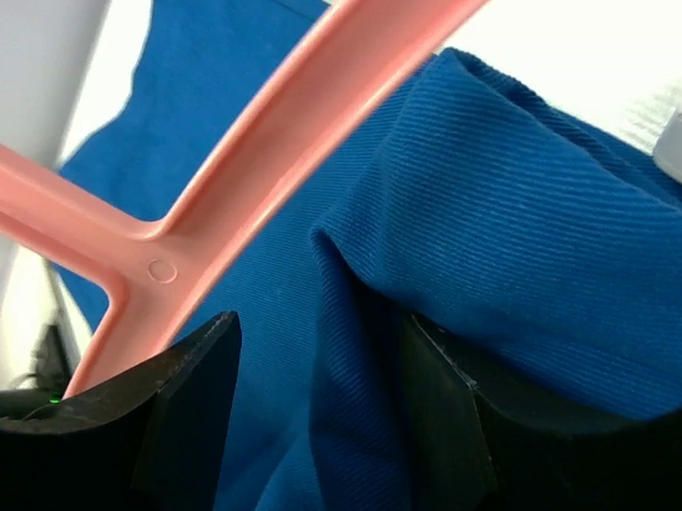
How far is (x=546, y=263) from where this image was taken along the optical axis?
0.11m

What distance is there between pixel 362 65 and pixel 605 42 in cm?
11.6

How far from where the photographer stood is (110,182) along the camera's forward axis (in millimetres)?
321

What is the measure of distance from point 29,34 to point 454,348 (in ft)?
1.87

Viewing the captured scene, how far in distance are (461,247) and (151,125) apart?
27.1cm

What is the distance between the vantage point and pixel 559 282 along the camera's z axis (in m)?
0.11

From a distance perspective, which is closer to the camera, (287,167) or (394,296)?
(287,167)

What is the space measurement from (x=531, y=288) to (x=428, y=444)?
4.1cm

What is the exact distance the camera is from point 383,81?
8.6 centimetres

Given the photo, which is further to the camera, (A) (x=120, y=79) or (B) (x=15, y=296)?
(B) (x=15, y=296)

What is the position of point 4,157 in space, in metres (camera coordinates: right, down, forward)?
(-0.064, -0.019, 0.089)

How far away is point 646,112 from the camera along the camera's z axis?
0.15 metres

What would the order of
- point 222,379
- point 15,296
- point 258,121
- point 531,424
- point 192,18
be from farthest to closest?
point 15,296, point 192,18, point 222,379, point 258,121, point 531,424

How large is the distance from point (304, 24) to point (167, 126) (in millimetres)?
125

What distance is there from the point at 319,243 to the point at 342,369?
0.123 feet

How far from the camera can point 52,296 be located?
1.644 feet

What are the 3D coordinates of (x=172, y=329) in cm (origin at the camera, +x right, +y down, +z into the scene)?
(-3.9, 1.7, 11.1)

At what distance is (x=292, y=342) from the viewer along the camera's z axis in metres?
0.22

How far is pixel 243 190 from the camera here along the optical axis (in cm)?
9.6

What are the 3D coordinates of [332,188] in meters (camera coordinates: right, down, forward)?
(-0.004, -0.028, 0.209)

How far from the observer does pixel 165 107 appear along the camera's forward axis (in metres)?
0.31

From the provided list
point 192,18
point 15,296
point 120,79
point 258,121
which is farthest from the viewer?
point 15,296

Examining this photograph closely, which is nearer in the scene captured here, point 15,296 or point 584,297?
point 584,297
